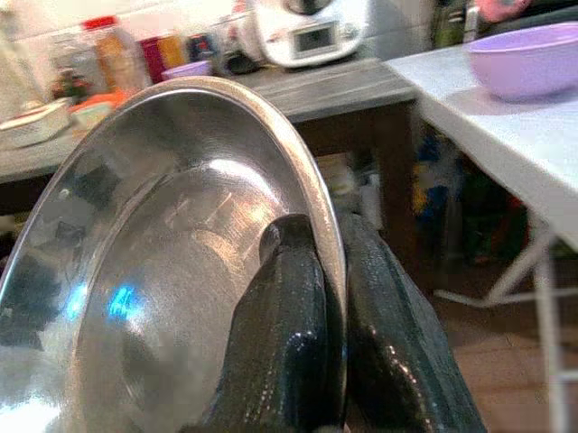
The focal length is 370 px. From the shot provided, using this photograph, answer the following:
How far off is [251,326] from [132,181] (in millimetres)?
126

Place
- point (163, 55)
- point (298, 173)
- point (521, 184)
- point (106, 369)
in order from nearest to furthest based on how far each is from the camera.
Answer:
point (298, 173) < point (106, 369) < point (521, 184) < point (163, 55)

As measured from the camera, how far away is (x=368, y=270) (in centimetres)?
6.9

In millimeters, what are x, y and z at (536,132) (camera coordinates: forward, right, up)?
(349, 233, 76)

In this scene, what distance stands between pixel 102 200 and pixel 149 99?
62mm

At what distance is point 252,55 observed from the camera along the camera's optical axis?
1.10 meters

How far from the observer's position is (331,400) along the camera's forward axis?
0.213ft

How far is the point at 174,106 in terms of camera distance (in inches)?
5.10

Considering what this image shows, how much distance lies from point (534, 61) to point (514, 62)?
0.02 meters

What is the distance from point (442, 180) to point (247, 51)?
672 millimetres

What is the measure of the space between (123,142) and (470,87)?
1.696 feet

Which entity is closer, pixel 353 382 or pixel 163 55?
pixel 353 382

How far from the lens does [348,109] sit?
597 millimetres

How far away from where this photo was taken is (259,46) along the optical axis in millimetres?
1088

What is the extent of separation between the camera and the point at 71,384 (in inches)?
6.34

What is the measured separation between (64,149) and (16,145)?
0.625 ft

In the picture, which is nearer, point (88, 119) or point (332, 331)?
point (332, 331)

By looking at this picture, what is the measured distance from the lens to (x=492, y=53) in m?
0.40

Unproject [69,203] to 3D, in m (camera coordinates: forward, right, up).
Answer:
(0.161, -0.098, 0.004)

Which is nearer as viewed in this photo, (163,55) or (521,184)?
(521,184)

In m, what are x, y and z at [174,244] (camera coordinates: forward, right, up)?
(0.157, -0.049, -0.014)

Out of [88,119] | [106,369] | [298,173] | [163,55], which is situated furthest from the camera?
[163,55]

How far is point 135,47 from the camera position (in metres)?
1.15
